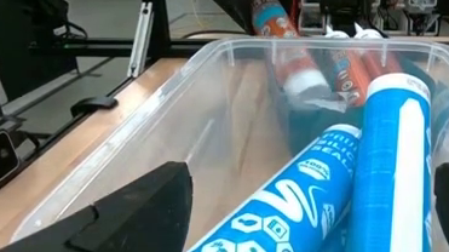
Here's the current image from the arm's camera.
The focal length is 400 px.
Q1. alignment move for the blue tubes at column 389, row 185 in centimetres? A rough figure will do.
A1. 5 to the right, 6 down

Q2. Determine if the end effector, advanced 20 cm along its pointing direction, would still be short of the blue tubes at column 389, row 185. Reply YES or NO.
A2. NO

